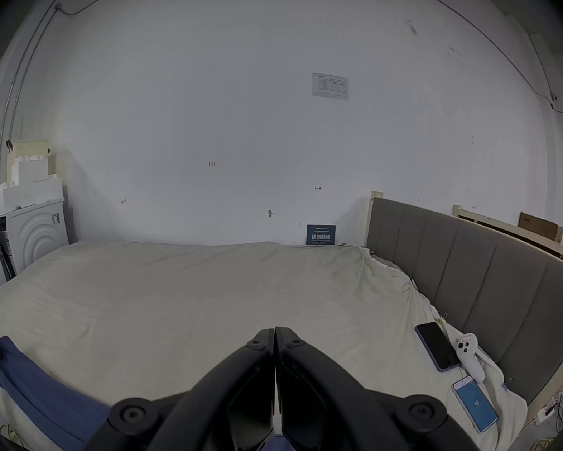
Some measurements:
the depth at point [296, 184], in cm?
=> 114.2 centimeters
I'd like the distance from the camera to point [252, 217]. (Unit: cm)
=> 116.5 centimeters
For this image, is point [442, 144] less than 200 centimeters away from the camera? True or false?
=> true
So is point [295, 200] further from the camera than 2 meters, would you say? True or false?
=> false
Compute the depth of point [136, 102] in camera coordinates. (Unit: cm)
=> 94.8 centimeters
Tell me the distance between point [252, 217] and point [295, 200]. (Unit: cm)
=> 26.4 centimeters
